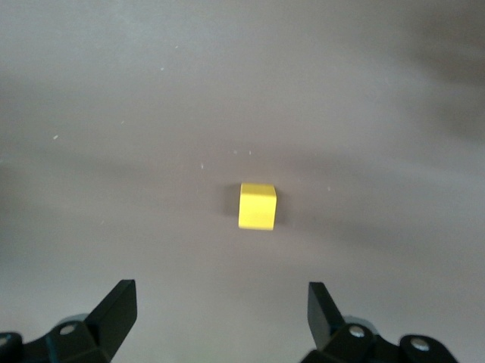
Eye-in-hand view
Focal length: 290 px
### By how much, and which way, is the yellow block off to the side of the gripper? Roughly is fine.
Looks like 3 centimeters right.

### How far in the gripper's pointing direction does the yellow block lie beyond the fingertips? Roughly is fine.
It's 24 centimeters.

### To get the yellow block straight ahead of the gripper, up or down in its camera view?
Direction: up.

